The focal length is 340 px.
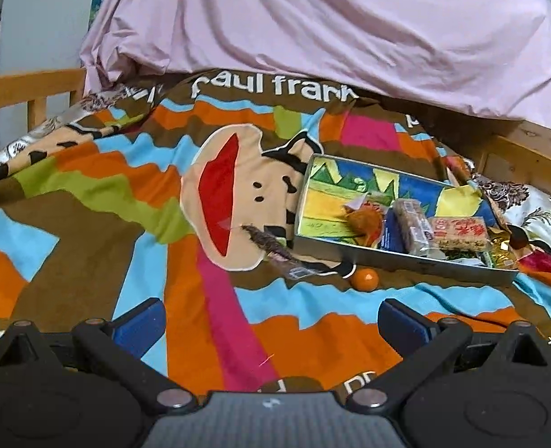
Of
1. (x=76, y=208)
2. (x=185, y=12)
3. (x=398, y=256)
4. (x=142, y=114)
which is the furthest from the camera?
(x=185, y=12)

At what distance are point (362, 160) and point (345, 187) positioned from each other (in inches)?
3.64

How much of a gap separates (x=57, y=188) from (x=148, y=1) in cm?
69.2

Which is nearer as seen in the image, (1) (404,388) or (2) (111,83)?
(1) (404,388)

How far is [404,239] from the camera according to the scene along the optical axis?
1.469 feet

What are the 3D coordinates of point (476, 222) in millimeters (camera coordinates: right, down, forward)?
(307, -2, 442)

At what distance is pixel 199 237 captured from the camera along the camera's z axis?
377 millimetres

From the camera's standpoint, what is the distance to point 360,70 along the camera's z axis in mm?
728

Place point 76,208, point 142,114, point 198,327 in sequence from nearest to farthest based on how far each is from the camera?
point 198,327 < point 76,208 < point 142,114

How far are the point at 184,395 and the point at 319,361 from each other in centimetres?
21.4

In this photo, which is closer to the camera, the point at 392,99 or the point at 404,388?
the point at 404,388

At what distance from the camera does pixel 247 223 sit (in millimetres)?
450

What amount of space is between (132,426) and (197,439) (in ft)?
0.041

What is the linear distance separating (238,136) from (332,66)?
13.91 inches

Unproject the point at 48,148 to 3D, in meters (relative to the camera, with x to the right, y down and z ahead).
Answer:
(-0.320, -0.106, 0.382)

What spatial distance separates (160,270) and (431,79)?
75.8cm

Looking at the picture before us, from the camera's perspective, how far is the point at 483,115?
0.707 metres

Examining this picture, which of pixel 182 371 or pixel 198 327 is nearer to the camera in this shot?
pixel 182 371

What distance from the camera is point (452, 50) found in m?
0.655

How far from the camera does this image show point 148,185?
42.5 cm

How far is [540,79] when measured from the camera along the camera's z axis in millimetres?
614

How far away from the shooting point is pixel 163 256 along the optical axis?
33.1cm

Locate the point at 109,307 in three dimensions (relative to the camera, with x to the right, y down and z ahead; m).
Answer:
(-0.137, 0.069, 0.244)
